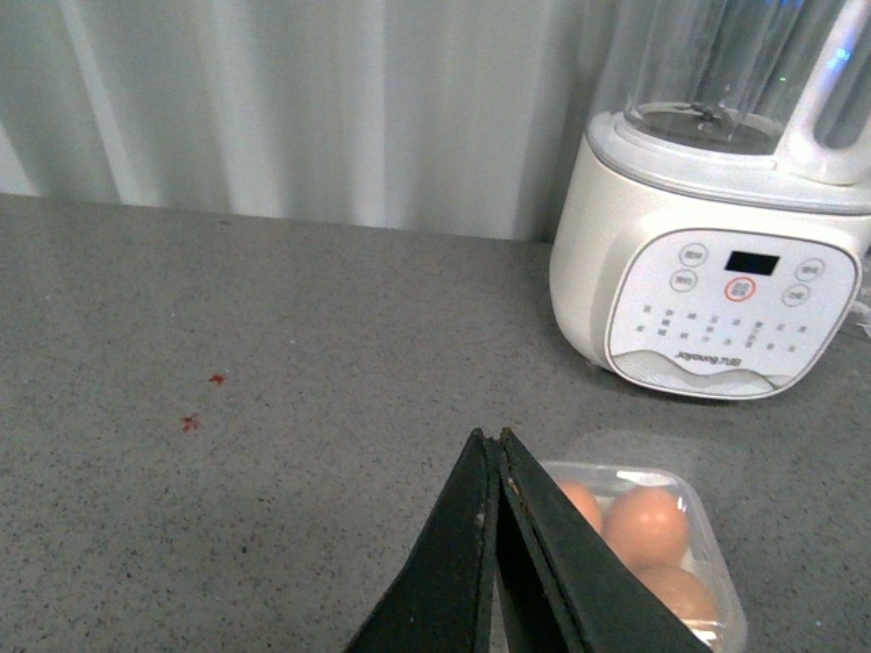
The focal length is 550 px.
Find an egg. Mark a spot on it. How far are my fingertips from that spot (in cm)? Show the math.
Where the fingertips would meet: pixel (482, 449), depth ~ 10.2 cm
Egg: pixel (645, 531), depth ~ 27.1 cm
Ahead = object depth - fingertip depth = 27.1 - 10.2 = 16.9 cm
Right of the fingertips ~ 9.7 cm
Down from the fingertips ~ 7.7 cm
Straight-line distance = sqrt(ahead**2 + right**2 + down**2) = sqrt(16.9**2 + 9.7**2 + 7.7**2) = 21.0 cm
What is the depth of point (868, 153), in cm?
33.7
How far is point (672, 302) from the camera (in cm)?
36.8
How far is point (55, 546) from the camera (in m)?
0.297
